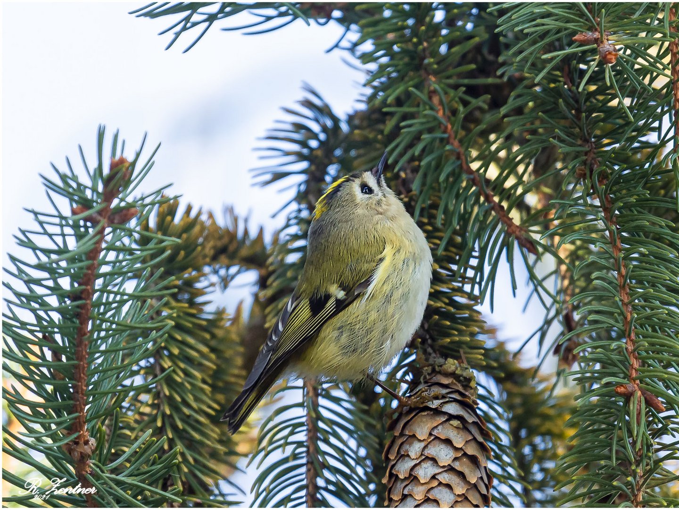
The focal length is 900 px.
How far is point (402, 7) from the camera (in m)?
0.222
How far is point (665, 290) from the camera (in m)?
0.191
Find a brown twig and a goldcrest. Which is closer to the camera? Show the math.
Brown twig: pixel (469, 168), depth ≈ 22.2 cm
Goldcrest: pixel (347, 291), depth ≈ 26.1 cm
Depths: 22.2 < 26.1
Closer to the camera: brown twig
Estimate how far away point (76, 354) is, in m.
0.180
